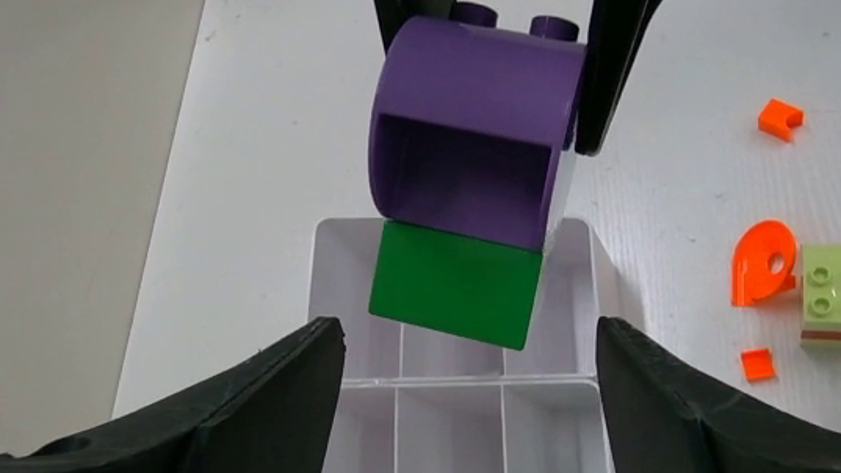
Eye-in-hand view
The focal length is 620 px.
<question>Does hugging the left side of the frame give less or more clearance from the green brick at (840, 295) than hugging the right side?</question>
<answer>more</answer>
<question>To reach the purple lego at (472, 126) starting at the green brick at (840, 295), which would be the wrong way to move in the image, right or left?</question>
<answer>right</answer>
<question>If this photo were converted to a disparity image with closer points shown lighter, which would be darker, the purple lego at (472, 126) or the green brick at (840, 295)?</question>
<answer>the green brick</answer>
